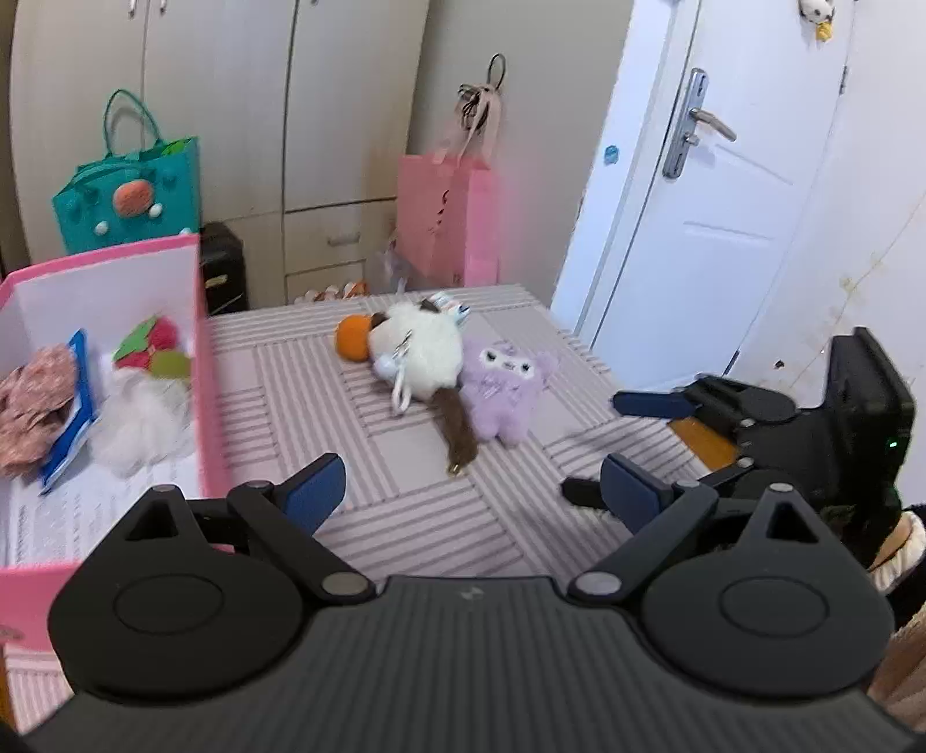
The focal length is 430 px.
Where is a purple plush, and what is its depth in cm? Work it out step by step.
Location: (503, 383)
Edge pixels: (460, 387), (537, 398)
Apparent span = sqrt((537 - 460)^2 + (398 - 387)^2) = 78 px
Physical span: about 6.5 cm
Distance = focal length * physical span / apparent span = 430 * 6.5 / 78 = 35.8 cm
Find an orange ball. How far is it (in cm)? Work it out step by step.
Location: (352, 333)
Edge pixels: (351, 361), (353, 315)
Apparent span = sqrt((353 - 351)^2 + (361 - 315)^2) = 46 px
Physical span: about 4.1 cm
Distance = focal length * physical span / apparent span = 430 * 4.1 / 46 = 38.3 cm
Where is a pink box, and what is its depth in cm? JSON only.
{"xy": [104, 291], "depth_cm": 27.3}
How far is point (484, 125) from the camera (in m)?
0.782
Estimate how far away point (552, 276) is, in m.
0.752
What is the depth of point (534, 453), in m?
0.342
